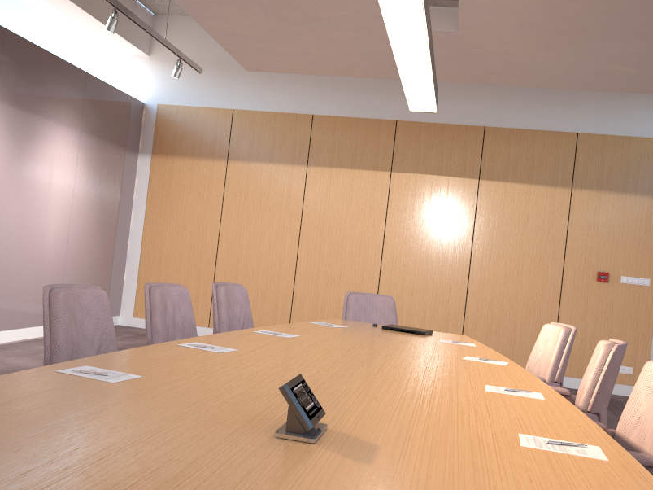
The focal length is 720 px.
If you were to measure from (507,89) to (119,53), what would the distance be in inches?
201

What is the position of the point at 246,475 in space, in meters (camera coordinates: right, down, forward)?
(-0.17, 0.48, 1.50)

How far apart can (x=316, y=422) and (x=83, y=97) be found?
7242mm

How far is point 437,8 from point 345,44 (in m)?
0.93

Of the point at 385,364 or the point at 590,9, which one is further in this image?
the point at 590,9

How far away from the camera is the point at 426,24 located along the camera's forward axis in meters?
3.61

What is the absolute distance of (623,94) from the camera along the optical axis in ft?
28.5

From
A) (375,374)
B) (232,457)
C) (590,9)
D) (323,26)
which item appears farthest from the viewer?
(323,26)

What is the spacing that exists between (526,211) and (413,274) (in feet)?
5.12

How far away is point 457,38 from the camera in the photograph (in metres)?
5.87

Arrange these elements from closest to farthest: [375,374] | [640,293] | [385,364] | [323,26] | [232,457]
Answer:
1. [232,457]
2. [375,374]
3. [385,364]
4. [323,26]
5. [640,293]

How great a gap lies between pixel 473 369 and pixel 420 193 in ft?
18.4

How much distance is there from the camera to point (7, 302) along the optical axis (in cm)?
719

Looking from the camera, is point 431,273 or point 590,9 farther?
point 431,273

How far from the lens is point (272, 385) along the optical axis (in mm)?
2541

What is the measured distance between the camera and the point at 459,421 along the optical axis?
231 cm

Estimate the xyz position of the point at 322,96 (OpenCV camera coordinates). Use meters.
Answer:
(-0.05, -1.92, 9.33)

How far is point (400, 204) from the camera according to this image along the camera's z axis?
9.09m

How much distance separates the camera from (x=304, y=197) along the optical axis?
367 inches

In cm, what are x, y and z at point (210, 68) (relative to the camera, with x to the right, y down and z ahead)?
(-156, -236, 962)

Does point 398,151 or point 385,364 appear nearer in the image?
point 385,364

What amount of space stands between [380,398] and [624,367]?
6923 mm

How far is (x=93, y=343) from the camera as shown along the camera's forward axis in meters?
3.47
